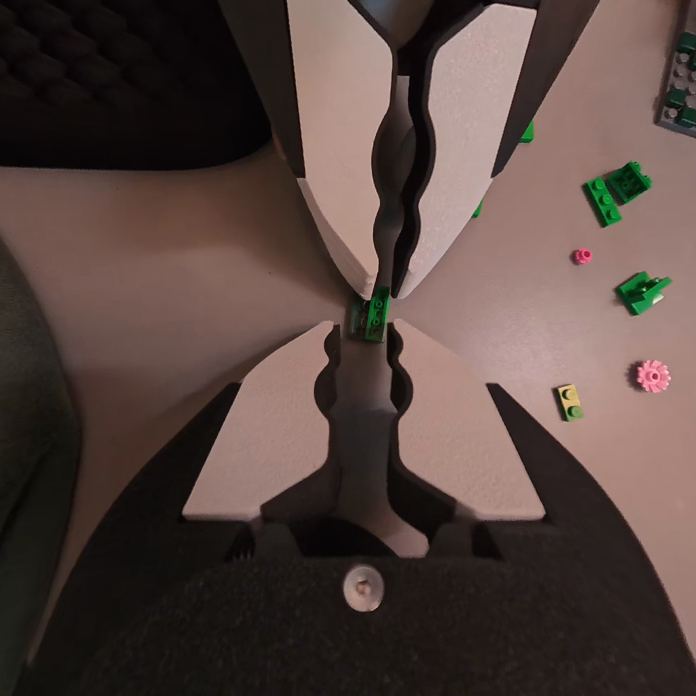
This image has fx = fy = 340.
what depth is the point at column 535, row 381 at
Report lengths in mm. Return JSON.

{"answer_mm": 157}

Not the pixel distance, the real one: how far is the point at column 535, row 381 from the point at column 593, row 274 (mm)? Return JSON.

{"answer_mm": 61}

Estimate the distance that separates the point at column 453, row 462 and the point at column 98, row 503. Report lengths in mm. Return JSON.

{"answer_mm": 154}

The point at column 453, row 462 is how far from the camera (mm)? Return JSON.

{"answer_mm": 72}

